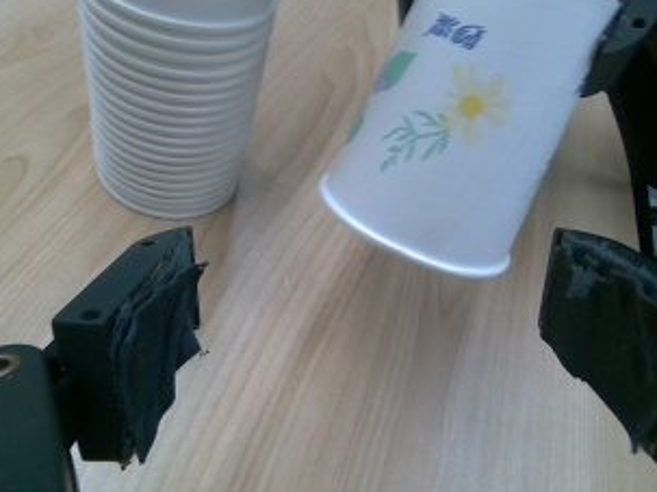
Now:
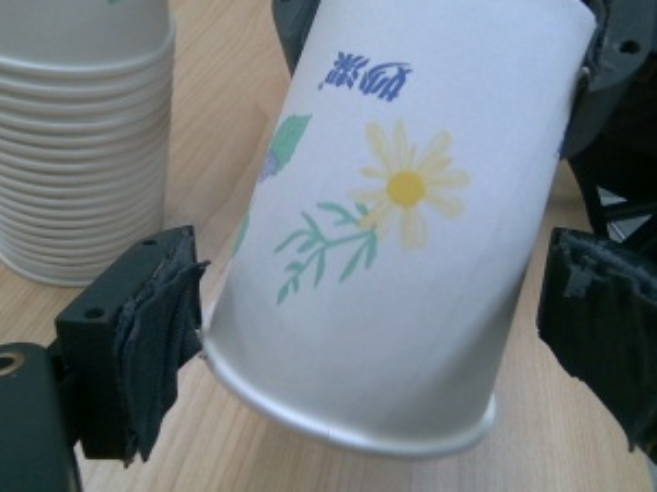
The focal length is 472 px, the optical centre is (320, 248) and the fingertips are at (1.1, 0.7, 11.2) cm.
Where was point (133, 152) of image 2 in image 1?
[231, 102]
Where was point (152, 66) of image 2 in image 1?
[256, 28]
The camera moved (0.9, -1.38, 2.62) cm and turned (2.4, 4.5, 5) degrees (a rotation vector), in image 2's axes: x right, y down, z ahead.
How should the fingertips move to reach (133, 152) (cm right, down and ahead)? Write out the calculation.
In image 1: (231, 102)
Lens distortion: small
With the camera's turn undone = (231, 102) rotated by (-2.4, -4.5, -5) degrees = (182, 131)
Shift in x = 182 - 133 = 49 px
Pixels from centre = 182 - 320 = -138 px
Depth = (focal length · move right - pixels from centre · move ahead) / shift = (472 · 0.9 - (-138) · 2.62) / 49 = (424.8 - (-361.56)) / 49 = 786.36 / 49 = 16.0 cm
Right of the camera = (x - centre x) · depth / focal length = (133 - 320) · 16.0 / 472 = -6.3 cm
Down from the camera = (y - centre y) · depth / focal length = (152 - 248) · 16.0 / 472 = -3.3 cm
Offset = (right, down, depth) - fingertips = (-6.3, -3.3, 16.0) - (1.1, 0.7, 11.2) = (-7.4, -4.0, 4.8) cm
Between the fingers? no
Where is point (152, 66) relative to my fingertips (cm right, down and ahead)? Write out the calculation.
In image 1: (256, 28)
Lens distortion: small
With the camera's turn undone = (256, 28) rotated by (-2.4, -4.5, -5) degrees = (201, 56)
Shift in x = 201 - 152 = 49 px
Pixels from centre = 201 - 320 = -119 px
Depth = (focal length · move right - pixels from centre · move ahead) / shift = (472 · 0.9 - (-119) · 2.62) / 49 = (424.8 - (-311.78)) / 49 = 736.58 / 49 = 15.0 cm
Right of the camera = (x - centre x) · depth / focal length = (152 - 320) · 15.0 / 472 = -5.3 cm
Down from the camera = (y - centre y) · depth / focal length = (66 - 248) · 15.0 / 472 = -5.8 cm
Offset = (right, down, depth) - fingertips = (-5.3, -5.8, 15.0) - (1.1, 0.7, 11.2) = (-6.4, -6.5, 3.8) cm
Between the fingers? no
